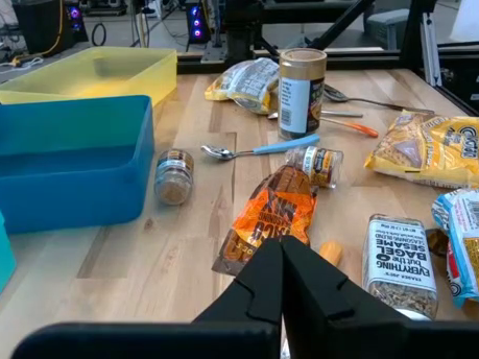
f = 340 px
**Question:** If I tell a helper to swap the tall spice jar near (302, 92) with the bagel-seasoning jar near (401, 265), in which direction would they carry the bagel-seasoning jar near (401, 265) across the image, right or left?
**Answer:** Left

**Question:** If x runs from the photo's left edge rightward, is the tall spice jar near (302, 92)'s x minus the bagel-seasoning jar near (401, 265)'s x positive?
**Answer:** No

**Question:** If y grows downward from the top of the photo, does the bagel-seasoning jar near (401, 265) have a smaller y than the tall spice jar near (302, 92)?
**Answer:** No

